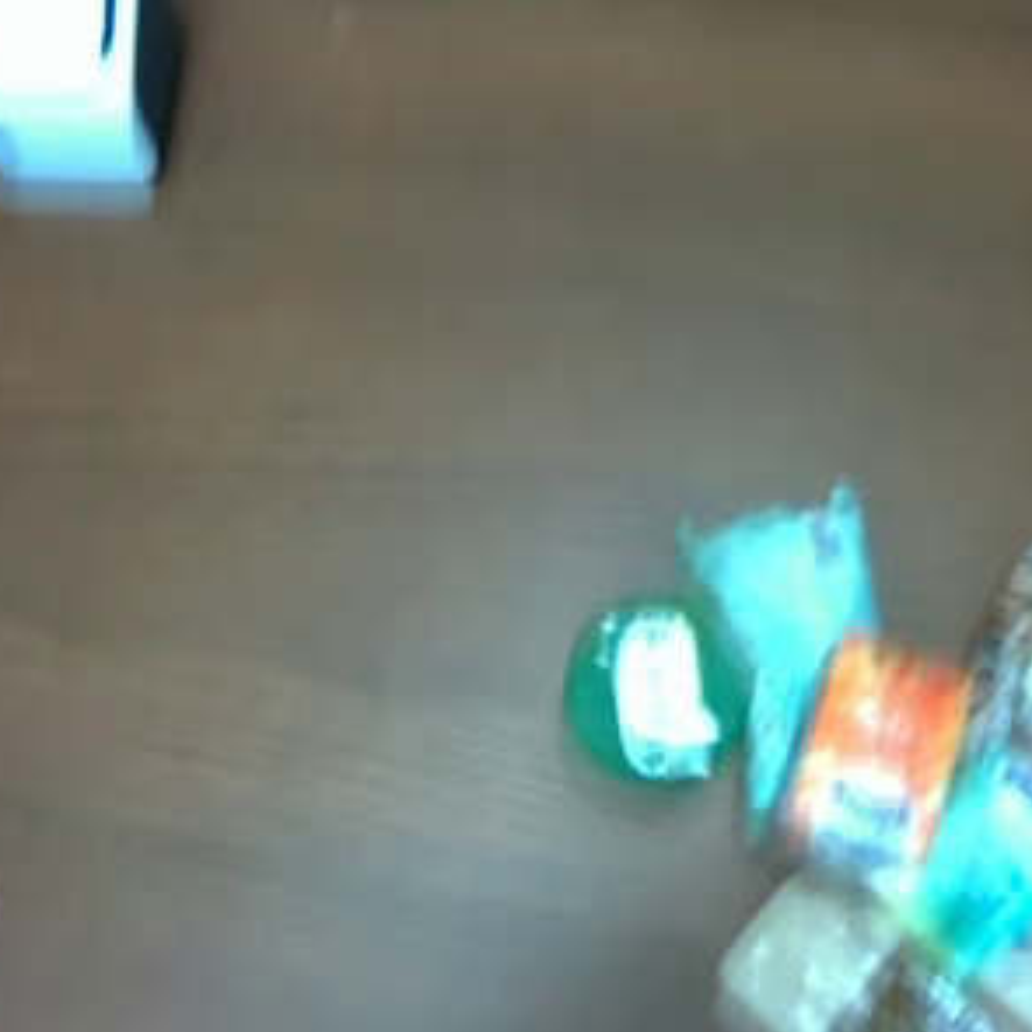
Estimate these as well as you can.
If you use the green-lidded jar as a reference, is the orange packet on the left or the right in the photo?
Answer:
Right
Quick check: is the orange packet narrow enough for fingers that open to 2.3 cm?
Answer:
No
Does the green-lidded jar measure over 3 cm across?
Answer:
Yes
